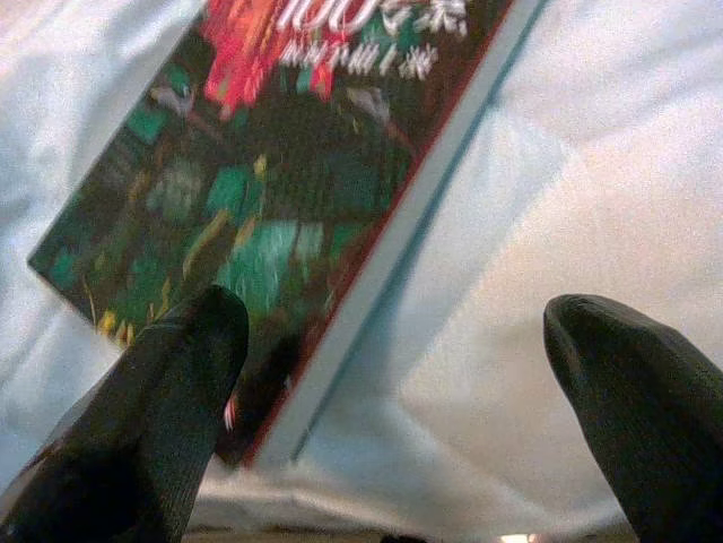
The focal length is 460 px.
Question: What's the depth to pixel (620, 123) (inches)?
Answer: 4.2

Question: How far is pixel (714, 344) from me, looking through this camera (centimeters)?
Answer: 9.5

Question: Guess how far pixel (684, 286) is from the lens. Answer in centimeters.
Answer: 9.8

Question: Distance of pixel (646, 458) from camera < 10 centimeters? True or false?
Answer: True.

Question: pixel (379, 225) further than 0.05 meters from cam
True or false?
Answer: True.

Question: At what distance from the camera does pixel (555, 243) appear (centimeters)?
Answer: 11.0

